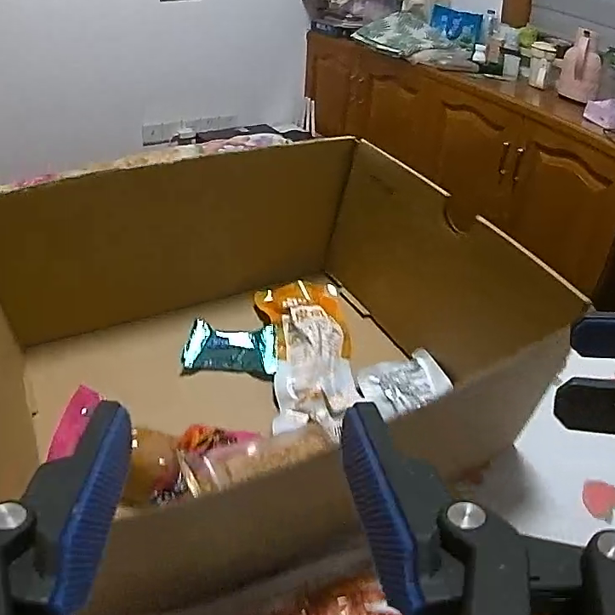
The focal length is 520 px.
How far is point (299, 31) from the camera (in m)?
2.122
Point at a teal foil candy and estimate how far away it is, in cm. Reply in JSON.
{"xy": [212, 350], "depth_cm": 36.0}
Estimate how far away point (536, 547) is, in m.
0.069
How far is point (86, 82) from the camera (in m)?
1.877
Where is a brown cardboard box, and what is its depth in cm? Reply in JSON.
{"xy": [75, 281], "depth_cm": 36.2}
